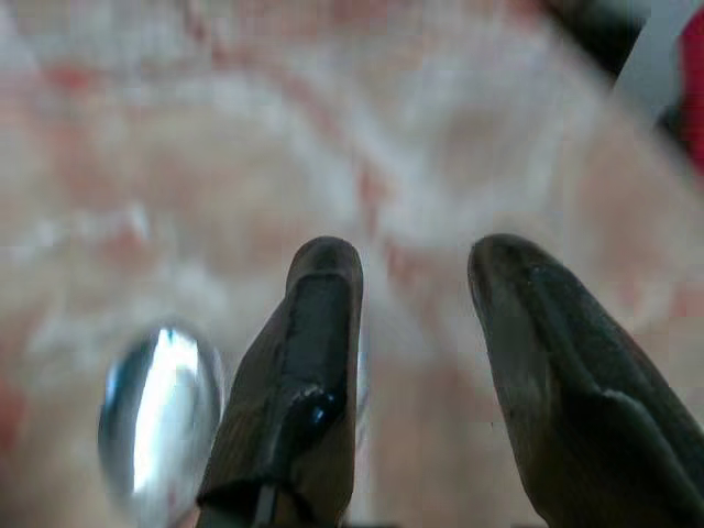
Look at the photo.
Given 6 centimetres, is the spot at pixel <97, 450> nearer the camera than that? Answer yes or no.
no
Given 50 centimetres, is the spot at pixel <405, 94> nearer the camera than that? Answer yes or no.
yes
Given 8.6 centimetres, is the spot at pixel <14, 442> nearer the camera than that? Answer yes or no.
no
Given 70 centimetres, is the spot at pixel <505, 73> nearer the camera than that? Answer yes or no.
yes
Given 42 centimetres, is the spot at pixel <287, 168> nearer the camera than that? Answer yes or no.
yes
Given 20 centimetres, is the spot at pixel <96, 471> nearer the camera than that? Answer yes or no.
yes
Tell me the distance from the viewpoint to the spot at pixel <284, 318>. Roughly is fine. Tell me briefly.
The distance between the lens and the spot at pixel <284, 318> is 7 centimetres.
I want to know how far the spot at pixel <287, 168> is from the spot at pixel <14, 442>. Roughly is fine. Tell me briefly.
The spot at pixel <287, 168> and the spot at pixel <14, 442> are 16 centimetres apart.
